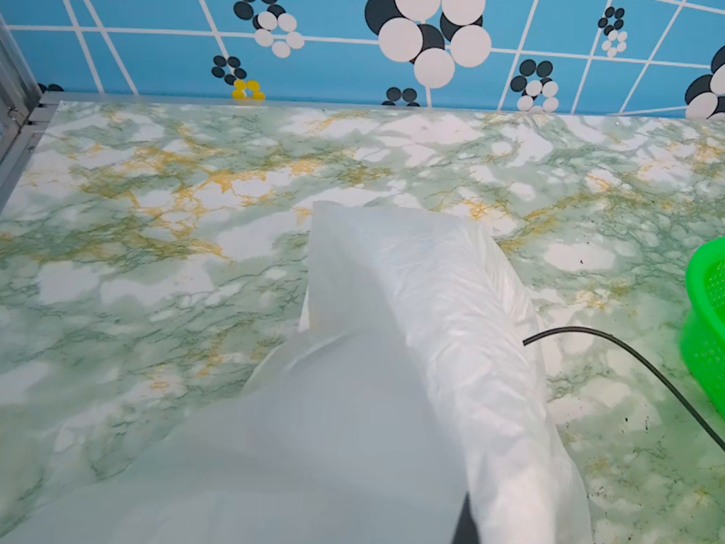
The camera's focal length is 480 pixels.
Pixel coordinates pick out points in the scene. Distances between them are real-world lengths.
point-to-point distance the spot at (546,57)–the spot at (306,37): 31.3 centimeters.
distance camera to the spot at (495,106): 65.8 centimeters.
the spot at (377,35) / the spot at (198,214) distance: 28.7 centimeters.
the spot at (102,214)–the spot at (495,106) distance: 47.9 centimeters.
